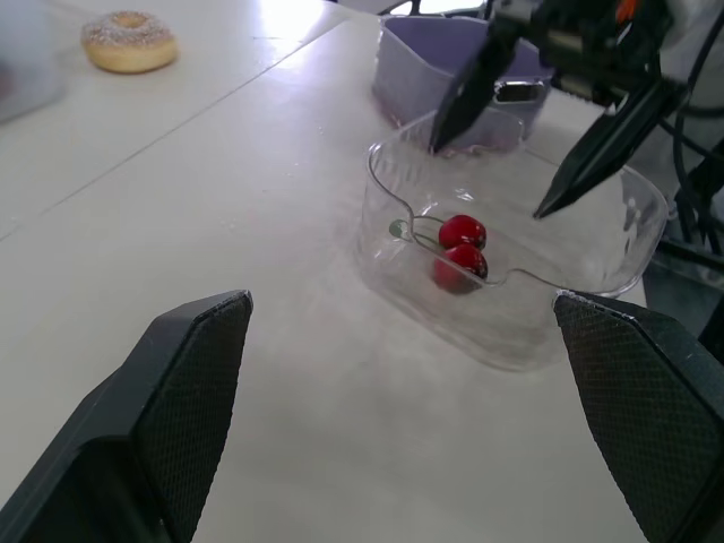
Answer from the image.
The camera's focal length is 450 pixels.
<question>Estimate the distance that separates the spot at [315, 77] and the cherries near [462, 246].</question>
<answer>30.2 centimetres.</answer>
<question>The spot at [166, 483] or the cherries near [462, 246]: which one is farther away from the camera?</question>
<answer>The cherries near [462, 246].</answer>
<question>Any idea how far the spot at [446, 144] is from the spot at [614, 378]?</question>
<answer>23.5 centimetres.</answer>
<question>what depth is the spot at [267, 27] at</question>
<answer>56.4 centimetres.</answer>
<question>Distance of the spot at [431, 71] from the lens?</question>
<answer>35.7 centimetres.</answer>
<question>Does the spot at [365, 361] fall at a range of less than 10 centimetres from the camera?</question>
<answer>No.</answer>
